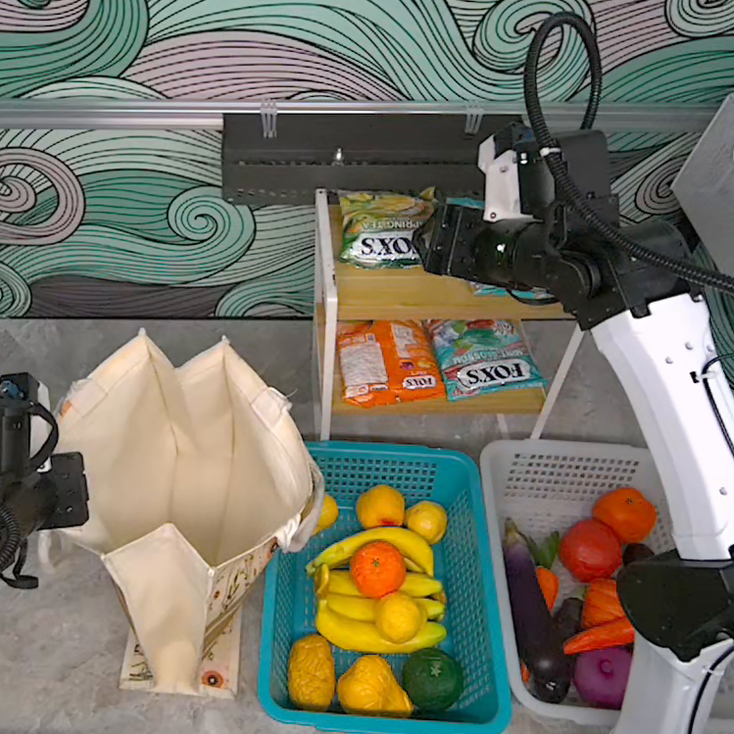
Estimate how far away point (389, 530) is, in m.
0.916
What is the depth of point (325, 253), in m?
0.810
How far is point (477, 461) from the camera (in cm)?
92.9
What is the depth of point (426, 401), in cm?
91.6
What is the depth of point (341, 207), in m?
0.863
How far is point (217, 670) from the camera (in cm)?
85.5
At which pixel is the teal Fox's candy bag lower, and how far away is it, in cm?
(481, 359), 92.8 cm
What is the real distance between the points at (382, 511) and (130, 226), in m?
0.595
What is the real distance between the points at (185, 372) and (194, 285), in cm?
45.4
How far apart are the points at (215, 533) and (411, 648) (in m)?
0.287
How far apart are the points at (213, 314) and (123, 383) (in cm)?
47.3
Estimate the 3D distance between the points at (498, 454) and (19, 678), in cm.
66.2
